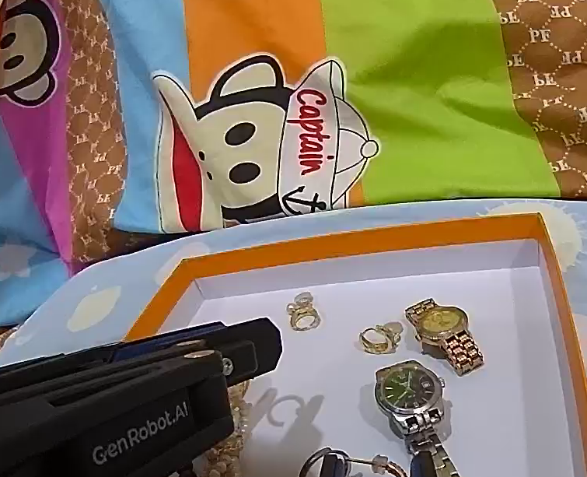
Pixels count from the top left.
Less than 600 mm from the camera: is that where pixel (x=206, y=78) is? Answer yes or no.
yes
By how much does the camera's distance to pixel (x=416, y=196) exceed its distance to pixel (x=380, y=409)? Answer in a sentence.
In this image, pixel (x=416, y=196) is behind pixel (x=380, y=409) by roughly 201 mm.
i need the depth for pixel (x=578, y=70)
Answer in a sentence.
From where the picture was taken, pixel (x=578, y=70) is about 333 mm away.
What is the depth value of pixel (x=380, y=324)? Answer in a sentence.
The z-distance from the camera to pixel (x=380, y=324) is 224 mm.
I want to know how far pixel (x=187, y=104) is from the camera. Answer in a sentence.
The distance from the camera to pixel (x=187, y=104) is 428 mm.
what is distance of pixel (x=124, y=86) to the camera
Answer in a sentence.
In this image, the depth of pixel (x=124, y=86) is roughly 497 mm.
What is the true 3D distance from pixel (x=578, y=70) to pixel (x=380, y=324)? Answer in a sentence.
The segment joining pixel (x=578, y=70) and pixel (x=380, y=324) has a length of 285 mm.
